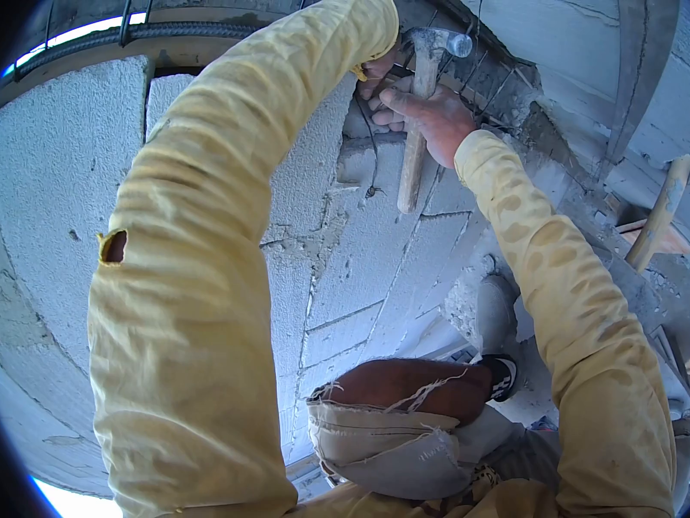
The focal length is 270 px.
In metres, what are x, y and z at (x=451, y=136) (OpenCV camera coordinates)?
(0.105, -0.124, 0.231)

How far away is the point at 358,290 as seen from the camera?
1.605 feet

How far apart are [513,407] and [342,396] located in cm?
55.6

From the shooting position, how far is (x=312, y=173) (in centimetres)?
27.4

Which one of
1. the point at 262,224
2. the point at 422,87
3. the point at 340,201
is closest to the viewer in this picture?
the point at 262,224

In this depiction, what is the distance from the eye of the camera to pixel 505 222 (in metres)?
0.22

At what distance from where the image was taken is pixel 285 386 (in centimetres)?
56.4

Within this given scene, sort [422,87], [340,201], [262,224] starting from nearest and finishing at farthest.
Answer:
1. [262,224]
2. [422,87]
3. [340,201]

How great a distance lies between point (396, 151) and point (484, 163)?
0.14 meters

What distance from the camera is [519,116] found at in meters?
0.45

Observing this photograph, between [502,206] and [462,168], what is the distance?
0.06 m

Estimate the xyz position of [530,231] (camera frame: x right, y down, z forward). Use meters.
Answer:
(0.159, -0.023, 0.188)

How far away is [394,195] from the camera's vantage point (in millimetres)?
375

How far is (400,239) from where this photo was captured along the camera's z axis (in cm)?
46.4

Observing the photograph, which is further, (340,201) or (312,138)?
(340,201)

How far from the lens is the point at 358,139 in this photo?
31.5cm

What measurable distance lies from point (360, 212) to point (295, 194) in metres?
0.11

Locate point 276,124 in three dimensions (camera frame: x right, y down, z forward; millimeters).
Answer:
(-43, -81, 144)

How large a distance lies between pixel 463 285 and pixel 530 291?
15.13 inches

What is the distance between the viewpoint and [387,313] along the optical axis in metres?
0.64

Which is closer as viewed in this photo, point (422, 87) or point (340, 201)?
point (422, 87)

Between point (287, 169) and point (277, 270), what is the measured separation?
136mm
